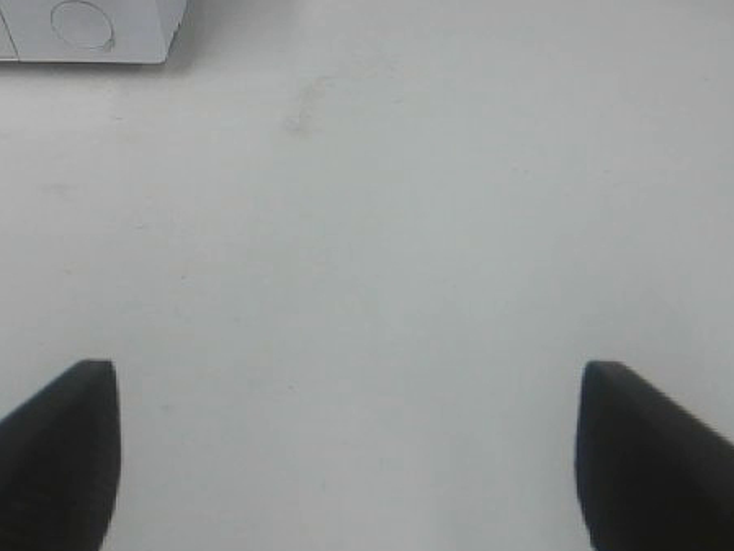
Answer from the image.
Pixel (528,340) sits 411 millimeters from the camera.
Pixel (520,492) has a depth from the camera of 366 millimeters.
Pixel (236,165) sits 476 millimeters from the camera.
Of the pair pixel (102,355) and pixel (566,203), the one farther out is pixel (566,203).
